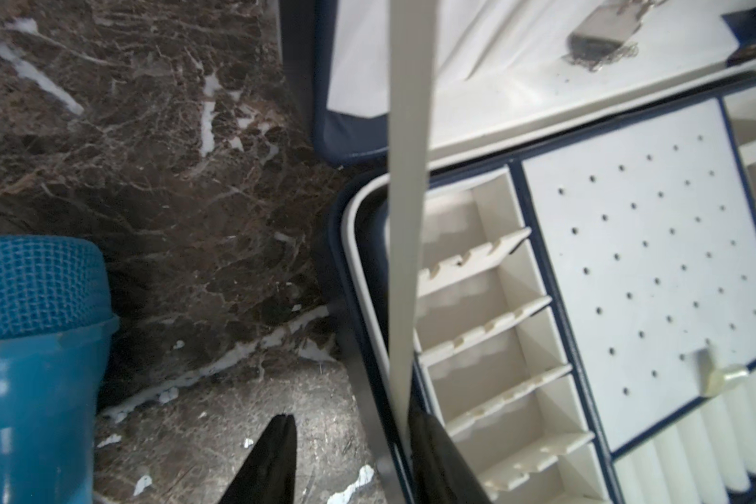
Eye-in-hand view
lateral and vertical end effector move to the blue toy microphone = 10.1 centimeters left and 2.3 centimeters up
approach-axis distance from the gripper tips to the blue toy microphone = 1.6 centimeters
